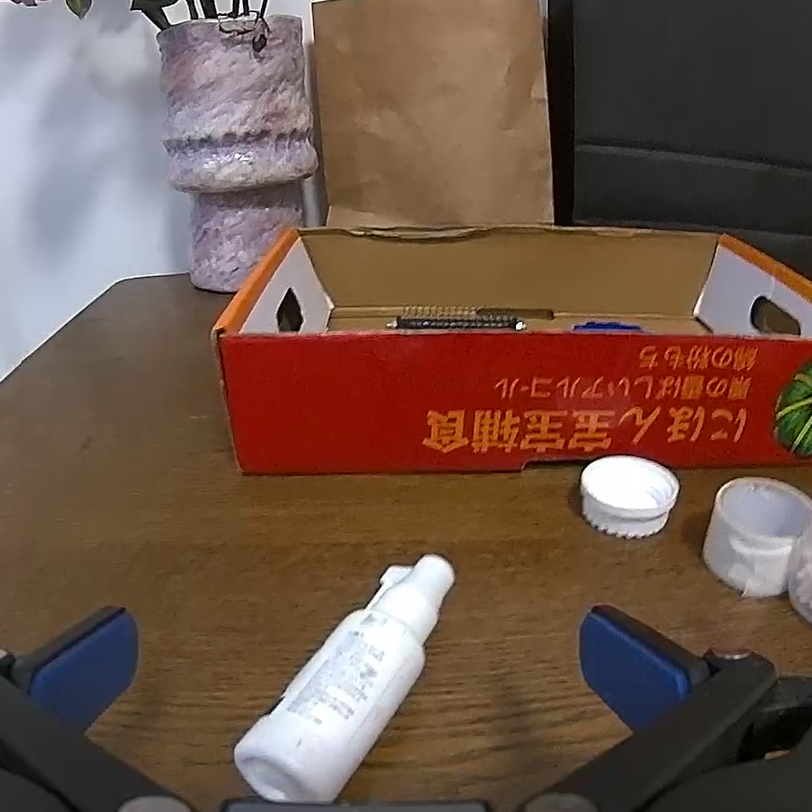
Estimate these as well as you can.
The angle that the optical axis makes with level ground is 26 degrees.
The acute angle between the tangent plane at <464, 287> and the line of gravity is 1 degree.
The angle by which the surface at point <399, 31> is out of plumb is 7 degrees.
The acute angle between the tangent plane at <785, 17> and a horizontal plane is 86 degrees.
